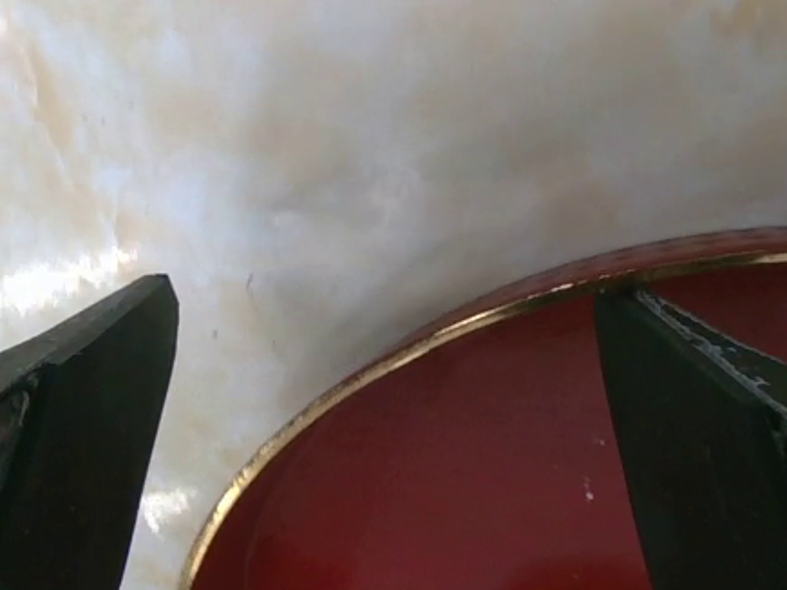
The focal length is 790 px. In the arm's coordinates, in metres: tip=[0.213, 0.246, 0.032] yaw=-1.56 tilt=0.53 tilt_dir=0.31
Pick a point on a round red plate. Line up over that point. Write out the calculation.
Round red plate: at (435, 505)
Where the gripper would land: (400, 254)
Offset right in the image ≈ 0.009 m
Offset up in the image ≈ -0.064 m
Image right, in the arm's axes = (cos(yaw), sin(yaw)) = (cos(-1.56), sin(-1.56)) = (0.011, -1.000)
Image up, in the arm's axes = (-sin(yaw), cos(yaw)) = (1.000, 0.011)
Move = offset right × image right + offset up × image up = 0.009 × (0.011, -1.000) + (-0.064) × (1.000, 0.011) = (-0.064, -0.010) m
Goal = tip + move = (0.213, 0.246) + (-0.064, -0.010) = (0.149, 0.236) m
Distance to move = √((-0.064)² + (-0.010)²) = 0.065 m
Lined up before the move (within 0.02 m)? 0.065 ≥ 0.02, so no
